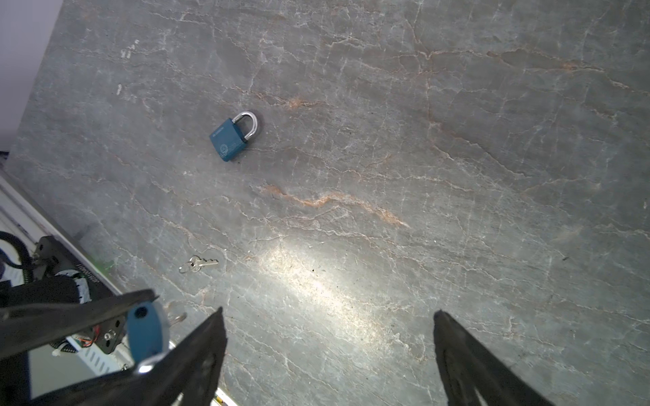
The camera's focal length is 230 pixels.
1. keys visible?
yes
